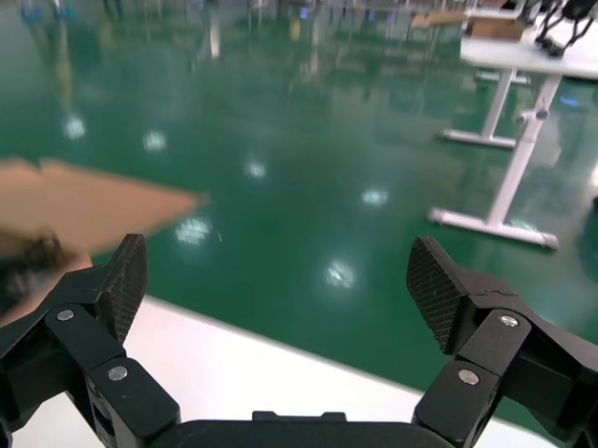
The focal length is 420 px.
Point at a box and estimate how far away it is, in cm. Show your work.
Position in the image: (490, 28)
Edge pixels: (467, 26), (524, 30)
Apparent size = sqrt((524 - 467)**2 + (30 - 26)**2) = 57 px
True size ~ 17.6 cm
Depth = focal length * true size / apparent size = 420 * 17.6 / 57 = 129.7 cm
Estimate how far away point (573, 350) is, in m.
0.090
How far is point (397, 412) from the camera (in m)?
0.339
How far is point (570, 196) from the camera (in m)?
2.094
